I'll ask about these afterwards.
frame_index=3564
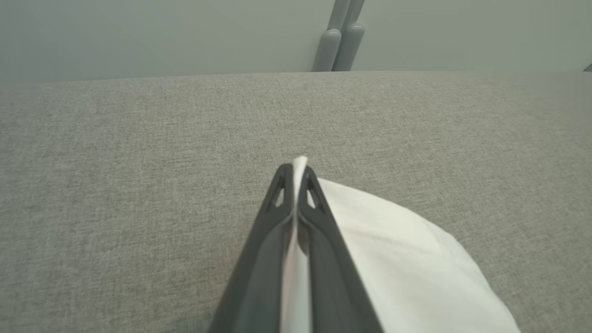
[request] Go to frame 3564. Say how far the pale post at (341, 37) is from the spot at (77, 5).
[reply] approximately 43.1 centimetres
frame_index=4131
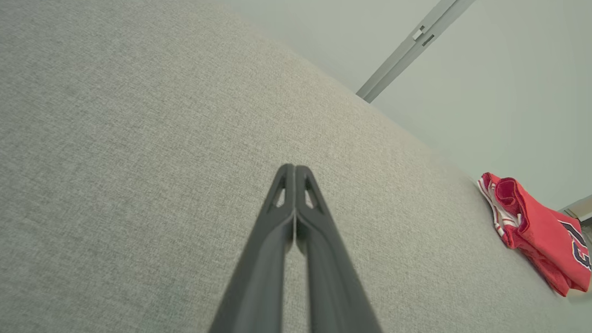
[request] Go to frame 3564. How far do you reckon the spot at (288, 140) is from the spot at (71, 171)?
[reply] approximately 12.0 centimetres
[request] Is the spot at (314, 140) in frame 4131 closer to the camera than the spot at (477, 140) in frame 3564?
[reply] no
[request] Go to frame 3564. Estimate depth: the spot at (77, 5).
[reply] approximately 33.1 centimetres
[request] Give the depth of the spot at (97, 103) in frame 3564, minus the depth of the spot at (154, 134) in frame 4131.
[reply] -2.8 centimetres
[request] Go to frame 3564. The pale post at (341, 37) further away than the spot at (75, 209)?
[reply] yes
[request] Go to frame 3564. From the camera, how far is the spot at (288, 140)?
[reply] approximately 17.1 centimetres
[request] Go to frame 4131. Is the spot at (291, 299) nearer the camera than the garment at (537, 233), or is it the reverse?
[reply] the spot at (291, 299)
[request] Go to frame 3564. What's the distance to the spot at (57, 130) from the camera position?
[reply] approximately 14.4 centimetres
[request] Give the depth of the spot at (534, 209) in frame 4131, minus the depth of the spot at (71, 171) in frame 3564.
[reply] 34.2 centimetres
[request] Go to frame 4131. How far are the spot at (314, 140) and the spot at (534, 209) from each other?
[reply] approximately 44.8 centimetres
